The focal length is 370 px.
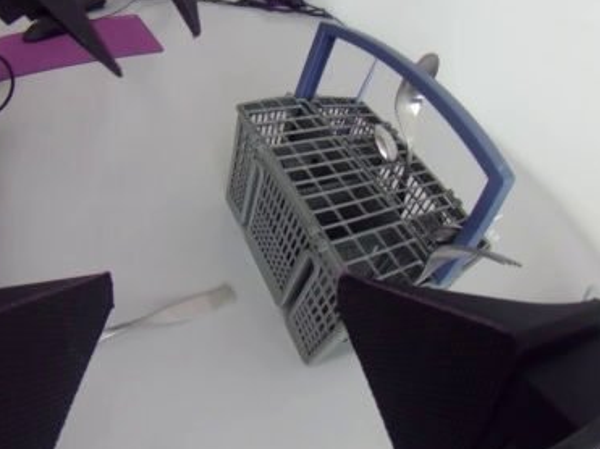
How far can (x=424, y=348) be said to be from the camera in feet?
0.225

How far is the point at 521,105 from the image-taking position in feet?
2.085

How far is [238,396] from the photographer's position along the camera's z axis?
272 mm

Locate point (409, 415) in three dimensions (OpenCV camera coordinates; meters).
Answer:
(0.026, 0.042, 0.071)

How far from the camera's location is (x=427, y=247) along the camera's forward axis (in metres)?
0.260

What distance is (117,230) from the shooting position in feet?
1.111

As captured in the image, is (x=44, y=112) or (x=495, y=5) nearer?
(x=44, y=112)

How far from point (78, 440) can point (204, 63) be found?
0.618 metres

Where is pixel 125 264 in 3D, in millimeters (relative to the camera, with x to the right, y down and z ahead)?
(-162, 40, 318)

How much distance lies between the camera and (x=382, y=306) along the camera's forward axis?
84 mm

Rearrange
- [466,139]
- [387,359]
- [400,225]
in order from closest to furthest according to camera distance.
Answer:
[387,359] → [466,139] → [400,225]

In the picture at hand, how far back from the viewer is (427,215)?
28.5 cm

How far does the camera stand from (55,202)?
0.336 m

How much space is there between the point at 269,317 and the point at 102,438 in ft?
0.587

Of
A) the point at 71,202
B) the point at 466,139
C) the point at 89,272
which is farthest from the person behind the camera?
the point at 71,202

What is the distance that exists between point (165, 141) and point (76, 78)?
242mm

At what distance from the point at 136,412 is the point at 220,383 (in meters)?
0.072

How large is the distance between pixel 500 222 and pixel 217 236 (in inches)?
16.98

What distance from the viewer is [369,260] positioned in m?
0.238

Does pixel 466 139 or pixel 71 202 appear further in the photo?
pixel 71 202

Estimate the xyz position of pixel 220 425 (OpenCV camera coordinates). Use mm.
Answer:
(-54, 158, 252)

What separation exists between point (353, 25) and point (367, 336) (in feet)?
3.434

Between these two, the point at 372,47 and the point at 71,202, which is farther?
the point at 71,202
